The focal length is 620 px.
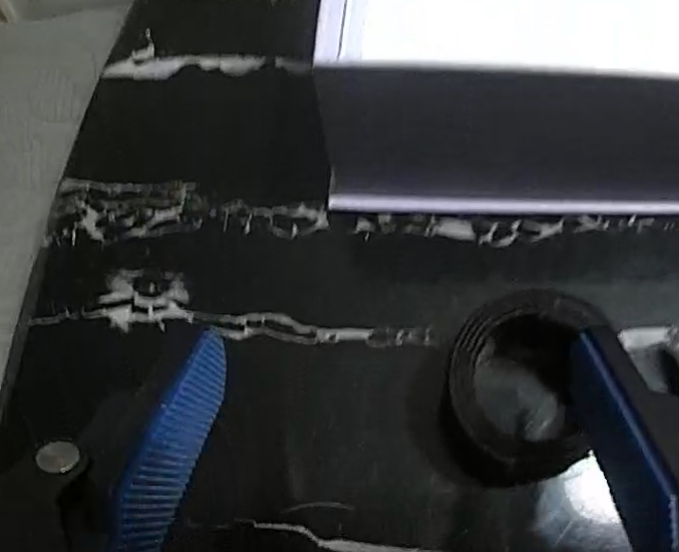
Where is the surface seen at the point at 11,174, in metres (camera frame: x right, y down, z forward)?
(-0.328, -0.087, 0.546)

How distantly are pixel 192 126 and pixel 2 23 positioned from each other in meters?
0.640

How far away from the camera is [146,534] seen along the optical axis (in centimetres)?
8.2

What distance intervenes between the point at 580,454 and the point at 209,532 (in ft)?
0.304

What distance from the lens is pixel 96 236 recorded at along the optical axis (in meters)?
0.184

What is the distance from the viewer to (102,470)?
0.080 meters

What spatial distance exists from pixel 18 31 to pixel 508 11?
2.163 feet

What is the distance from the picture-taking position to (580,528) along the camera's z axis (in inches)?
5.33

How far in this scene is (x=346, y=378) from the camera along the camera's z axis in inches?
6.24

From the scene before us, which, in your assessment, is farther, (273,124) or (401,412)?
(273,124)

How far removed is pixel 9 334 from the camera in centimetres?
48.0

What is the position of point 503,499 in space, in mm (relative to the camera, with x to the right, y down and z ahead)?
(39, 56, 141)

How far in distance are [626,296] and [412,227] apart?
0.209 ft

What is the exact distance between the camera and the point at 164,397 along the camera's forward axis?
0.316 ft

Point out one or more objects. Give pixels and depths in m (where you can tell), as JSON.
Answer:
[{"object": "black marble counter", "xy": [240, 246], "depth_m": 0.177}, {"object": "open lavender box", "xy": [631, 146], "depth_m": 0.141}, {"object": "black ring", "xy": [514, 398]}]

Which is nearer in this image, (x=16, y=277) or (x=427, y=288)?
(x=427, y=288)

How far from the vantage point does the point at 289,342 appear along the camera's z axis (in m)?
0.164

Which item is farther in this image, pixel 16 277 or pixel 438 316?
pixel 16 277
